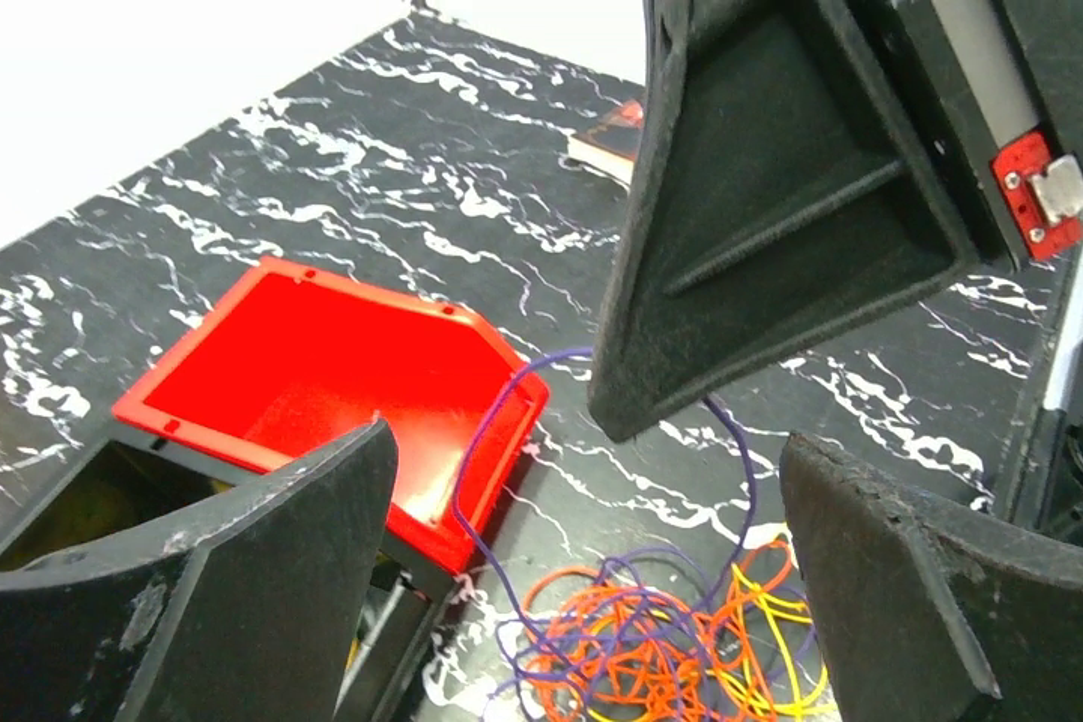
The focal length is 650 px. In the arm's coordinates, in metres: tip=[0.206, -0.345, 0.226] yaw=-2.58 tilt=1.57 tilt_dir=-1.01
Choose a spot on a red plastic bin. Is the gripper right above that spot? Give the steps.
Red plastic bin: pixel (319, 349)
Going straight down, the gripper lands at: (579, 680)
Gap right in the image ≈ -0.165 m
Gap up in the image ≈ 0.188 m
Image right, in the arm's axes = (cos(yaw), sin(yaw)) = (cos(-2.58), sin(-2.58)) = (-0.846, -0.533)
Image up, in the arm's axes = (-sin(yaw), cos(yaw)) = (0.533, -0.846)
Move = gap right * image right + gap up * image up = -0.165 * (-0.846, -0.533) + 0.188 * (0.533, -0.846) = (0.240, -0.071) m
New position = tip + move = (0.206, -0.345) + (0.240, -0.071) = (0.446, -0.416) m
Distance to move = sqrt(0.240^2 + (-0.071)^2) = 0.250 m
Lined up (within 0.02 m)? 0.250 >= 0.02, so no
